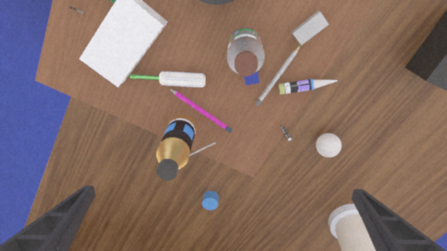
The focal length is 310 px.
distance the box seen at (123, 39) and the marker seen at (302, 86)

291 mm

Need depth of the block seen at (252, 79) from the camera.

503 mm

What is the depth separation between the marker seen at (302, 86) and pixel (139, 172), the farther of the two?

119 mm

depth from camera for the pencil seen at (277, 76)

515 mm

Which one is deeper in the image, the bottle seen at (245, 51) or the box seen at (123, 39)?

the box

Could you estimate how much farther pixel (145, 150) is from the camera than pixel (207, 54)?

93 mm

need distance the pencil seen at (277, 76) to the bottle seen at (245, 51)

138 mm

distance camera the screwdriver seen at (175, 79)

508 mm

